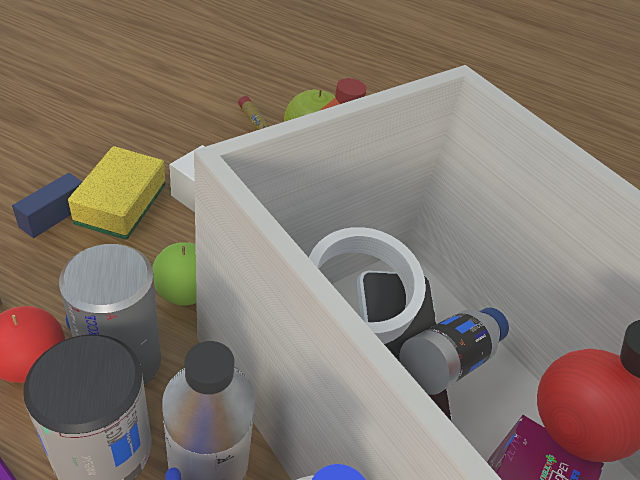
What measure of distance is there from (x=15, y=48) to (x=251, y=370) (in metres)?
0.629

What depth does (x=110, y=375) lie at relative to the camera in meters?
0.412

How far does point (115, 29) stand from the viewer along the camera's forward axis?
910mm

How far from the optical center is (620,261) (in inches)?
18.33

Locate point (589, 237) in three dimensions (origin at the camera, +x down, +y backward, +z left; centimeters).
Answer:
(-0.2, -48.0, -20.9)

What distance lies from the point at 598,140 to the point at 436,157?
0.414 m

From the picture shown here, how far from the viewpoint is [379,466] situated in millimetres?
353

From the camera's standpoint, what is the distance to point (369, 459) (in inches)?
14.19

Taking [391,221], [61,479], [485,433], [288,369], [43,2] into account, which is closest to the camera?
[288,369]

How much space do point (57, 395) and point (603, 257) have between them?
403mm

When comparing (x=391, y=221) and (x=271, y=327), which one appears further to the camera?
(x=391, y=221)

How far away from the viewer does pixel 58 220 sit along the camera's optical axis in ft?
2.096

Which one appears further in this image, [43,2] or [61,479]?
[43,2]

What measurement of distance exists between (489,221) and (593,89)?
0.546 metres

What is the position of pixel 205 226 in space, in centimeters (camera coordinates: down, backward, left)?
(-1.0, -44.5, 8.2)

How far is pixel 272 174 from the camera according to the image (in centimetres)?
45.6

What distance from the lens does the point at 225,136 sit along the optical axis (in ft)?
2.542
